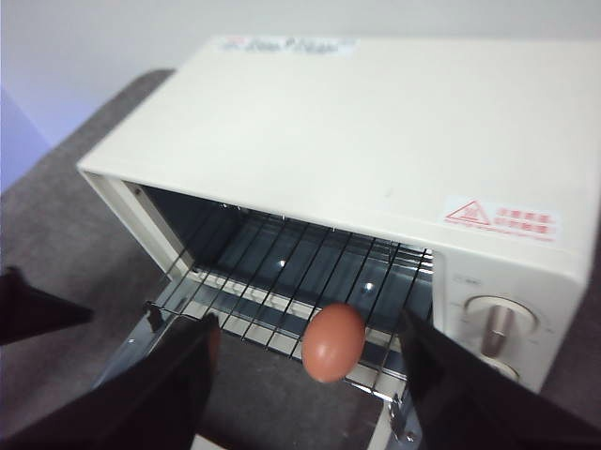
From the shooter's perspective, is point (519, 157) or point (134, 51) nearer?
point (519, 157)

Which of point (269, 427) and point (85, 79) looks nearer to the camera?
point (269, 427)

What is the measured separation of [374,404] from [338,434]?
0.04 m

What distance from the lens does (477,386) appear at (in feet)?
0.26

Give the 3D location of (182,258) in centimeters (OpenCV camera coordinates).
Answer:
(-12.3, 3.4, 41.7)

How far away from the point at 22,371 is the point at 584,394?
1.809 ft

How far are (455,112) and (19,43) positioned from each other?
1.14m

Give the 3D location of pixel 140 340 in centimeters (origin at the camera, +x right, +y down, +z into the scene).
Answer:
(-18.2, 12.7, 46.2)

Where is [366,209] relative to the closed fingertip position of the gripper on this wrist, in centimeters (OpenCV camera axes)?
(3.2, -3.8, 11.7)

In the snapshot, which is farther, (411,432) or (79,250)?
(79,250)

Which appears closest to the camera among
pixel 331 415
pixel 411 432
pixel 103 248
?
pixel 411 432

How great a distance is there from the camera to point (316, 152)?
0.28 metres

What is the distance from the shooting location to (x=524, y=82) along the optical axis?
28.2 centimetres

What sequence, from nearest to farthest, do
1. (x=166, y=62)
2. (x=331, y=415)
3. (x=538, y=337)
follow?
(x=538, y=337), (x=331, y=415), (x=166, y=62)

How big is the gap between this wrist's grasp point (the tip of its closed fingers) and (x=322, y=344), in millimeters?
190

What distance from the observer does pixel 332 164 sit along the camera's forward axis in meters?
0.27

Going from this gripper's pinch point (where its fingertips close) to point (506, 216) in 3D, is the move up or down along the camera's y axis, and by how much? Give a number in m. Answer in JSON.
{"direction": "up", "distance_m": 0.034}

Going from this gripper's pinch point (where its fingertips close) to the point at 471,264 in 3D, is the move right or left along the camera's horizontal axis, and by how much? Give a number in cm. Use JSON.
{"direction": "right", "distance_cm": 8.1}

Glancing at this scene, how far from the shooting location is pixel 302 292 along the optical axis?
17.15 inches

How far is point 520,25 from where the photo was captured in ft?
1.73

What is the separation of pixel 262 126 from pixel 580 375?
324mm

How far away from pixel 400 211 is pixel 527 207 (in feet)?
0.21

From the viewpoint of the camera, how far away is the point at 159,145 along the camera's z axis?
0.33 m

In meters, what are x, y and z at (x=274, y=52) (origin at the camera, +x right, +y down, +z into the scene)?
(-0.031, -0.159, 0.391)

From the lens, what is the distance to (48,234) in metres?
0.62

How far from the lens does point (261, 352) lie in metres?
0.42

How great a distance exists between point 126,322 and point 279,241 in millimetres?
196
